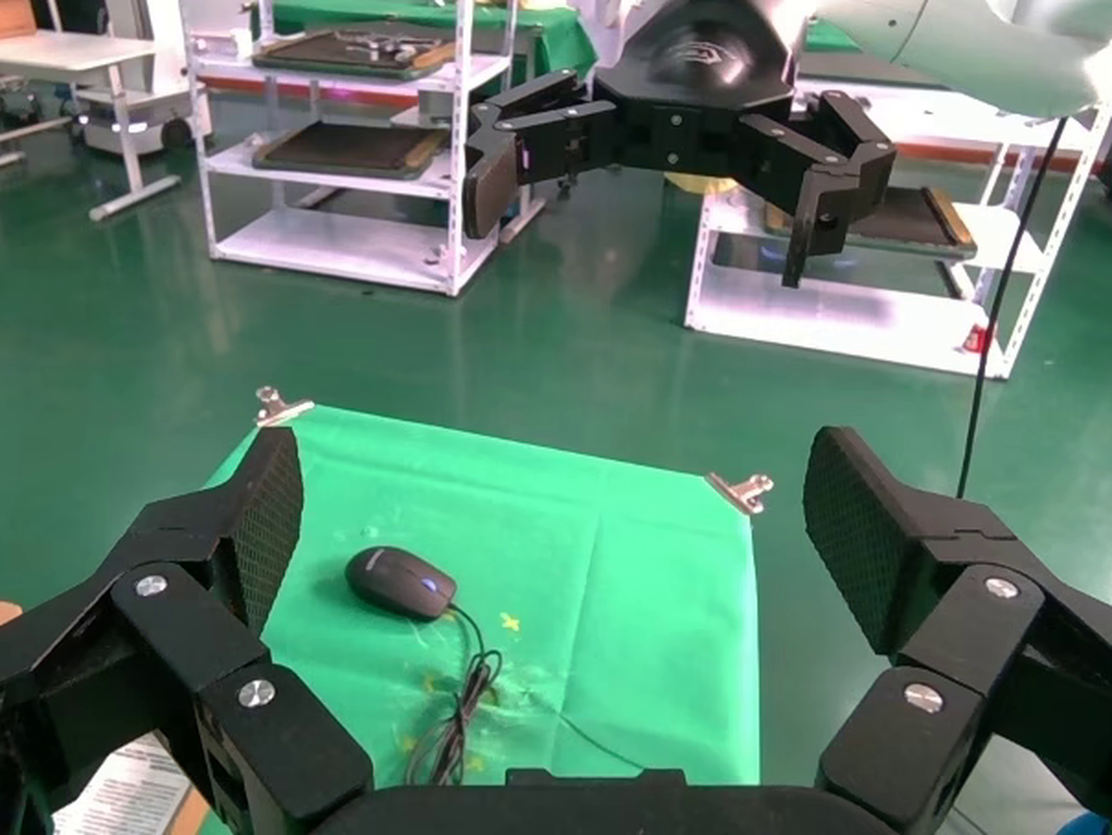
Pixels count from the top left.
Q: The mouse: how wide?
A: 4.9 centimetres
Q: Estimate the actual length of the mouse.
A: 9.5 centimetres
